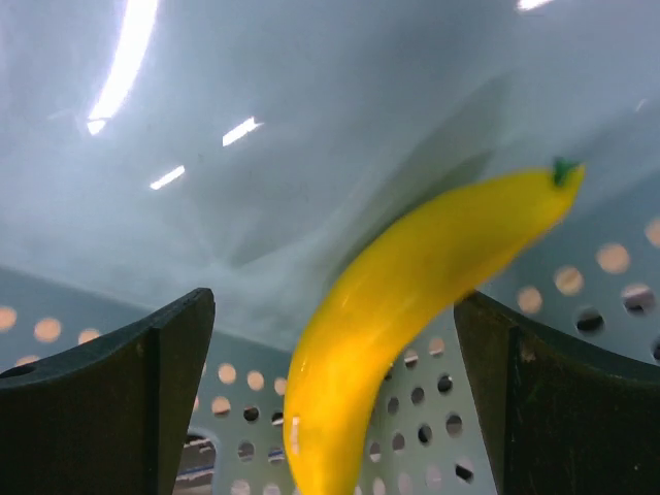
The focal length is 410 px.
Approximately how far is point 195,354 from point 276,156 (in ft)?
0.222

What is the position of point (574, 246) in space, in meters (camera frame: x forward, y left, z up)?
(0.135, -0.080, 0.002)

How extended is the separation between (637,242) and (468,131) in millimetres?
62

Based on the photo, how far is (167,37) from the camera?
9.2cm

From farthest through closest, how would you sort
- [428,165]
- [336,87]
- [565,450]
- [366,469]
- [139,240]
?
[366,469] → [139,240] → [428,165] → [336,87] → [565,450]

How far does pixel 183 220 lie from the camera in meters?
0.138

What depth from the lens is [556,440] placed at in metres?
0.081

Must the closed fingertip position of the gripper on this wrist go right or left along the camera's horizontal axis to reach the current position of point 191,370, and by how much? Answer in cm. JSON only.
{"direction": "left", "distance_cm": 4.4}

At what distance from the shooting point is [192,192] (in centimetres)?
12.9

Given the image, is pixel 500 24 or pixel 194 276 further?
pixel 194 276

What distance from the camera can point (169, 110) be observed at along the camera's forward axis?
0.350 feet

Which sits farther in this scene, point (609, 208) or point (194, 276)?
point (194, 276)

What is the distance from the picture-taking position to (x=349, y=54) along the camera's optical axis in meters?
0.097

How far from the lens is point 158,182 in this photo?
12.5 cm

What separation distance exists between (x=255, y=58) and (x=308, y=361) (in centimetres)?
10.0

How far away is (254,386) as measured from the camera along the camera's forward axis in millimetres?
190

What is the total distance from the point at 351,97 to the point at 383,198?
3.8 cm

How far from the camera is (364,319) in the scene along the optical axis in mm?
132

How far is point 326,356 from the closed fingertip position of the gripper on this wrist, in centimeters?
2.2

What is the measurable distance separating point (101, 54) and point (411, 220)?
93mm

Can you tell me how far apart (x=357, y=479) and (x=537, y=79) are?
16.0cm

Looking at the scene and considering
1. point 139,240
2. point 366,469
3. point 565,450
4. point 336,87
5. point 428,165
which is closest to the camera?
point 565,450

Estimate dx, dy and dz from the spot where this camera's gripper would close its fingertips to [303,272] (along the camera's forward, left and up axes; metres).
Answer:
(0.013, 0.012, 0.008)

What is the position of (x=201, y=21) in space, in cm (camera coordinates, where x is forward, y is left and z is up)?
(9.0, 3.0, 5.2)

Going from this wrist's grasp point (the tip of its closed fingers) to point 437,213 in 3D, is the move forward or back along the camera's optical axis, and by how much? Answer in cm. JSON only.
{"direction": "back", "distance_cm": 2.7}

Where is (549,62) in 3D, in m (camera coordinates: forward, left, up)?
(0.100, -0.053, 0.048)
